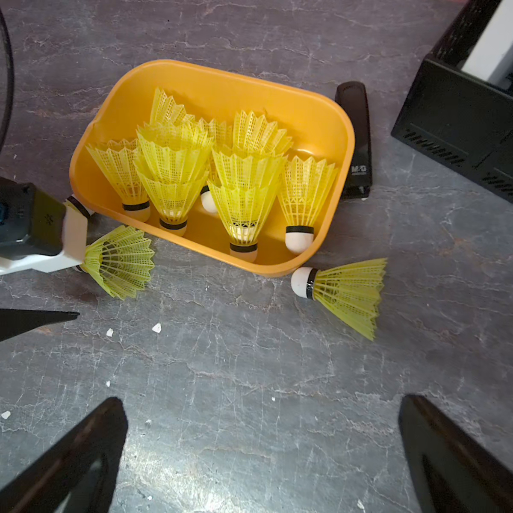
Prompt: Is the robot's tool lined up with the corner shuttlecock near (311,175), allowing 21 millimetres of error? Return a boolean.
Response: False

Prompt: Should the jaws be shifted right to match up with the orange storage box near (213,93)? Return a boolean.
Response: False

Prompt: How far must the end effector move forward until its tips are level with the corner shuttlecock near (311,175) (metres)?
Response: 0.188 metres.

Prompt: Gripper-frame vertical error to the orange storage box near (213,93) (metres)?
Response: Up 0.091 metres.

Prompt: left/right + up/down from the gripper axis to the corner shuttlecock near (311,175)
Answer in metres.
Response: Right 0.041 metres; up 0.031 metres.

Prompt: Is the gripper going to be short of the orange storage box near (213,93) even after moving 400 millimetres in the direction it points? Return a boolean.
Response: False

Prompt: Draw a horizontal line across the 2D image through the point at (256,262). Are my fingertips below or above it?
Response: Below.

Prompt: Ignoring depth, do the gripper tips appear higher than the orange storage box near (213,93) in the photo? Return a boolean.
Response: False.

